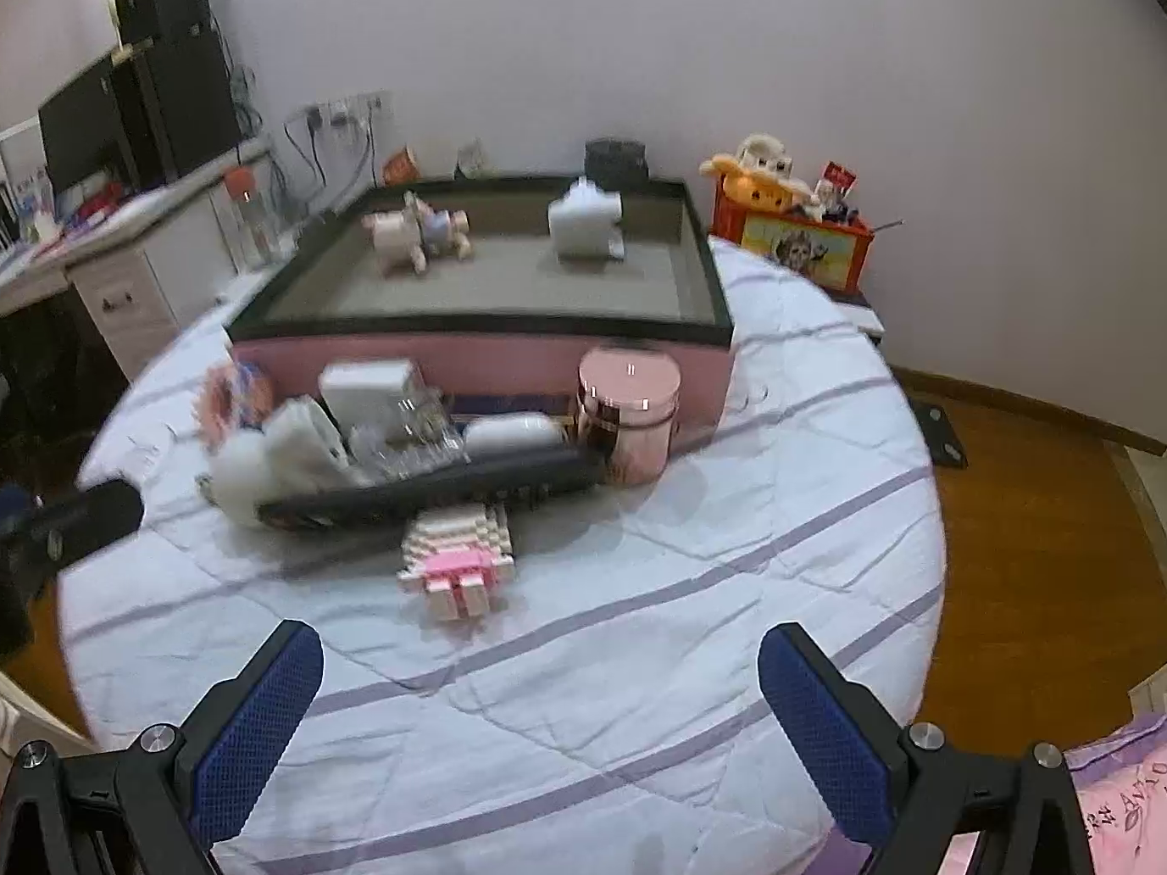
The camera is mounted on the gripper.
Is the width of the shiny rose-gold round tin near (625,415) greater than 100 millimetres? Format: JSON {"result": false}
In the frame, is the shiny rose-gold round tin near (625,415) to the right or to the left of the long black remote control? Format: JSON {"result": "right"}
